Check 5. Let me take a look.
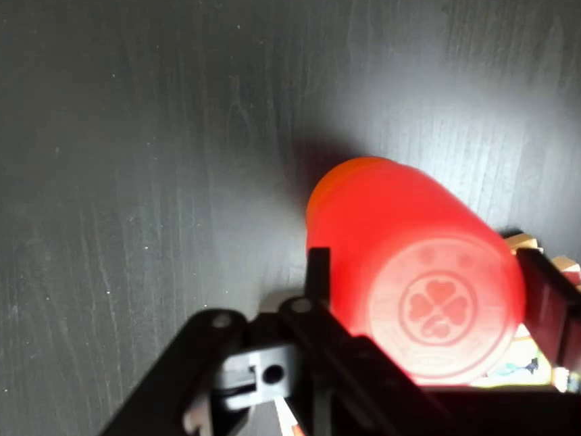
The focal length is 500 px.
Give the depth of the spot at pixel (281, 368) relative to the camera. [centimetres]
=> 11.8 centimeters.
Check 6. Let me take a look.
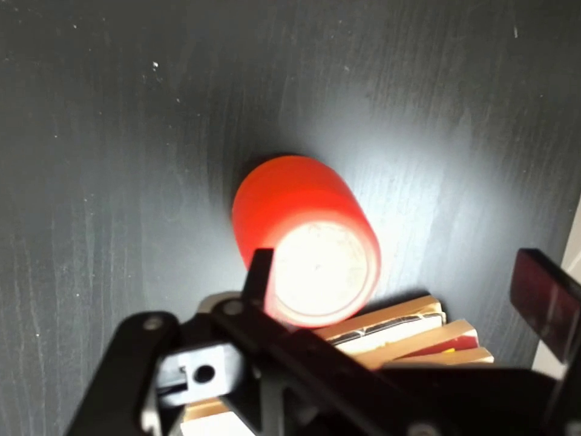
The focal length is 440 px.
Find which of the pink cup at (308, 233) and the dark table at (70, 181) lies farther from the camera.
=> The dark table.
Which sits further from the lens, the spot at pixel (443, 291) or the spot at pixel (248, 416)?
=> The spot at pixel (443, 291).
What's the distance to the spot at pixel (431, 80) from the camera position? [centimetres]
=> 27.8 centimeters.
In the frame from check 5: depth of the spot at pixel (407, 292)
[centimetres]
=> 14.1 centimeters.
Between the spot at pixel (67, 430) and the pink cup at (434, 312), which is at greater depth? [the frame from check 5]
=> The spot at pixel (67, 430).
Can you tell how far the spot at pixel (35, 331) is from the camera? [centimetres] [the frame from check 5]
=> 30.9 centimeters.
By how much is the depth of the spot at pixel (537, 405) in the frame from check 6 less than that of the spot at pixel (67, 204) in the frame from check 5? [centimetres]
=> 20.8 centimeters.
